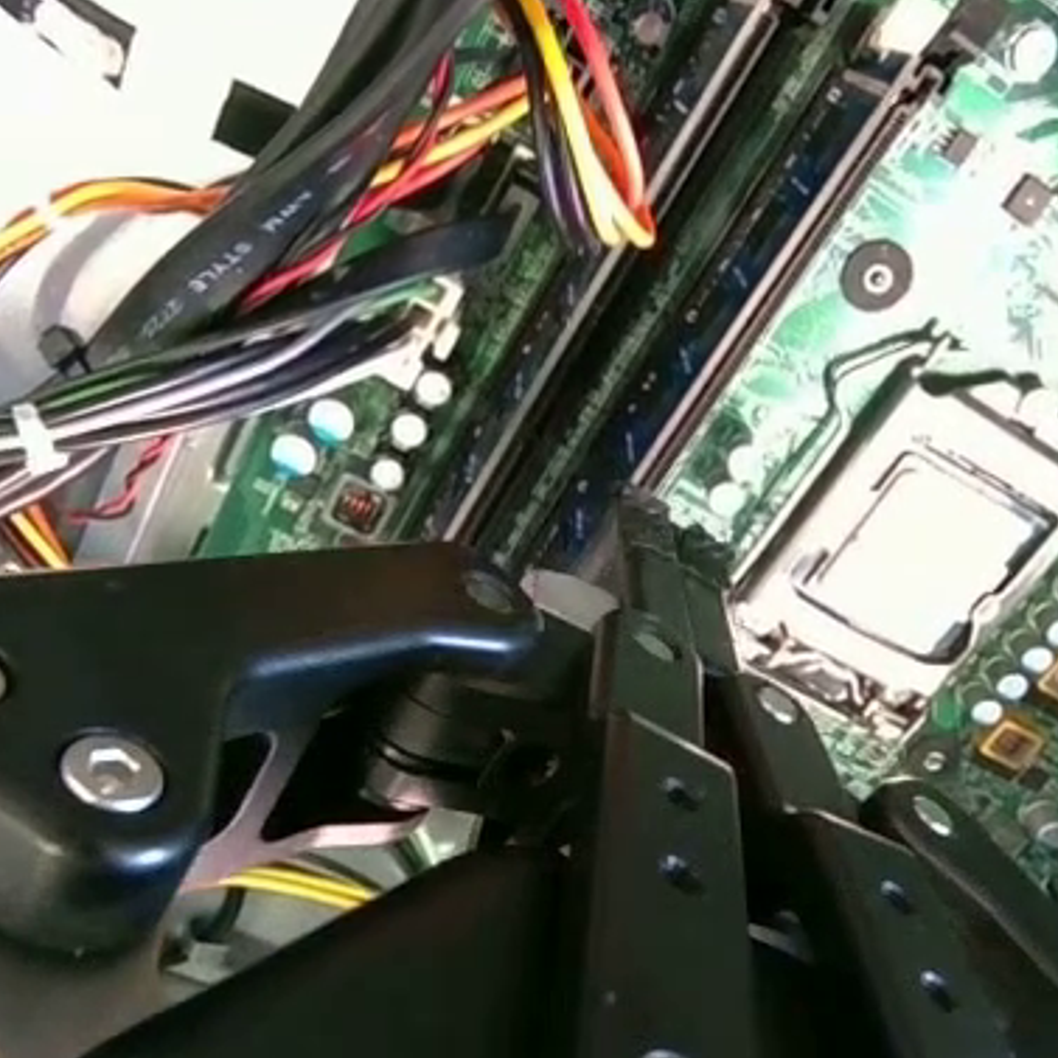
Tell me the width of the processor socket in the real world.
0.06 m

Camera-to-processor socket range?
0.20 m

